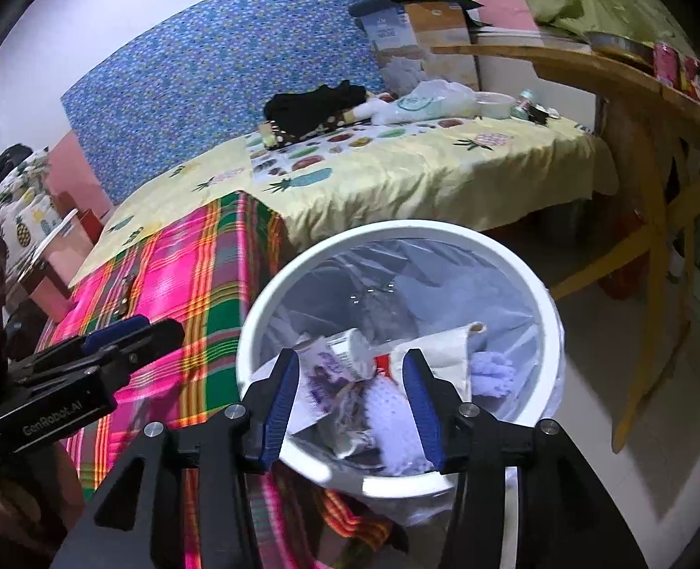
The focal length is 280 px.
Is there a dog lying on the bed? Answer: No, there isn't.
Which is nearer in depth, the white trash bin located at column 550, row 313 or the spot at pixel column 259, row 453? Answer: spot at pixel column 259, row 453
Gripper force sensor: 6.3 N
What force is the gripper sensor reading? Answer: 6.3 N
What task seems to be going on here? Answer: The gripper seems to be putting trash into a bin or taking something out of it.
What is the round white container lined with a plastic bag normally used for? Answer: It is normally used for holding trash.
